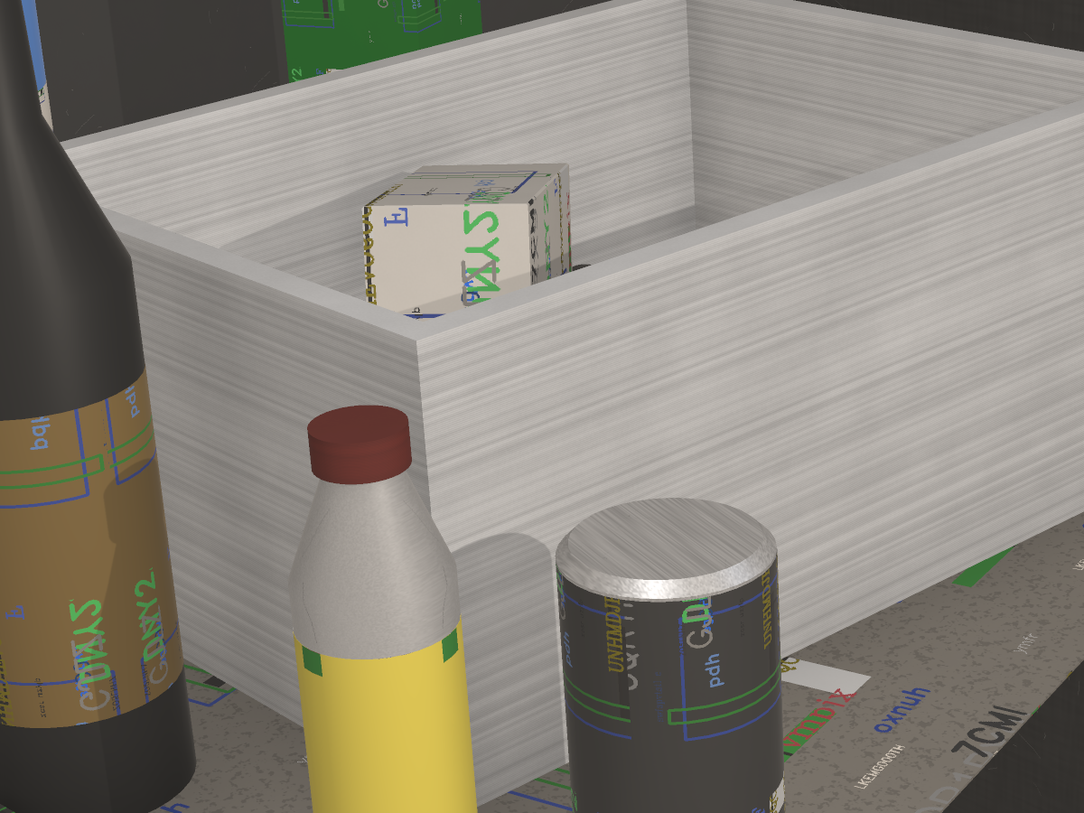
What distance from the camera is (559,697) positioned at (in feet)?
2.842

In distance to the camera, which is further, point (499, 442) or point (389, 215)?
point (389, 215)

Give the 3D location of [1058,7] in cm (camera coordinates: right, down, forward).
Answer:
(31.0, -24.0, 152.2)

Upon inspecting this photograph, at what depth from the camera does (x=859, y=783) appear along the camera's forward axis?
85.2 centimetres

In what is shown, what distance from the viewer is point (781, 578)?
0.927 metres

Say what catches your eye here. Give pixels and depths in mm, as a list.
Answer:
- bottle [378,630]: 746 mm

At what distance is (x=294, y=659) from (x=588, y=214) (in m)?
0.377

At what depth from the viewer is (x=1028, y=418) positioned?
100.1 cm

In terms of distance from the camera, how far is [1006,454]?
99.8cm

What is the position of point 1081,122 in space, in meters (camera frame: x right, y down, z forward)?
(0.208, -0.109, 0.977)

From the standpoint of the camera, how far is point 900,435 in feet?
3.121

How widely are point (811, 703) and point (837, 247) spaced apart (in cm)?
16.3

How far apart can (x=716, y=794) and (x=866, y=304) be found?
23.8cm

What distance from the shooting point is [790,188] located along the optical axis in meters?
1.204

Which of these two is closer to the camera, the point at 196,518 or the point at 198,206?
the point at 196,518

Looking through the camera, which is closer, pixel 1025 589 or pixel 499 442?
pixel 499 442

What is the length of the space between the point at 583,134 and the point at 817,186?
0.113m

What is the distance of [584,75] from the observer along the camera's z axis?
119.1 cm
